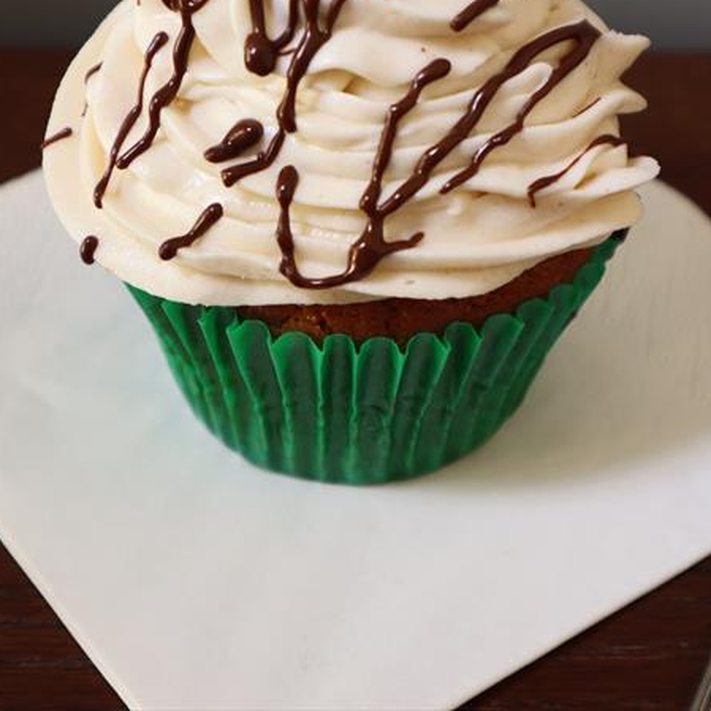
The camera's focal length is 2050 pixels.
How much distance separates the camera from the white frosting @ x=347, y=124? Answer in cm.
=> 29.2
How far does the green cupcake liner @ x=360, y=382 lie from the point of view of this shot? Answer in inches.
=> 12.2
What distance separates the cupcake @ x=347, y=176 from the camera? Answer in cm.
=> 29.1
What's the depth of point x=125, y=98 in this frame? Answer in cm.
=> 30.8
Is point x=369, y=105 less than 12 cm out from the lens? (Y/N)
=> N.
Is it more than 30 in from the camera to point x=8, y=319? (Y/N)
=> N.
